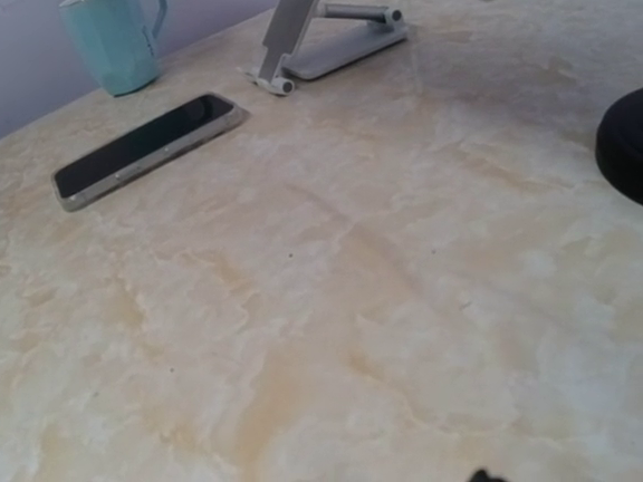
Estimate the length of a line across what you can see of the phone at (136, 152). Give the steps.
Actual size ≈ 14.8 cm
Edge pixels: (57, 194), (232, 103)
Size in the image = sqrt((232 - 57)^2 + (194 - 103)^2) = 197 px
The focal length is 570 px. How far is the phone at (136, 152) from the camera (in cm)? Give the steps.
Depth = focal length * actual size / size in the image = 570 * 14.8 / 197 = 42.8 cm
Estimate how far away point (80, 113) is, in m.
0.593
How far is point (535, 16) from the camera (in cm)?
44.5
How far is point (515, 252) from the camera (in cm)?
23.1
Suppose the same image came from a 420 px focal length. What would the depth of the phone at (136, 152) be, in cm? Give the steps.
Depth = focal length * actual size / size in the image = 420 * 14.8 / 197 = 31.6 cm
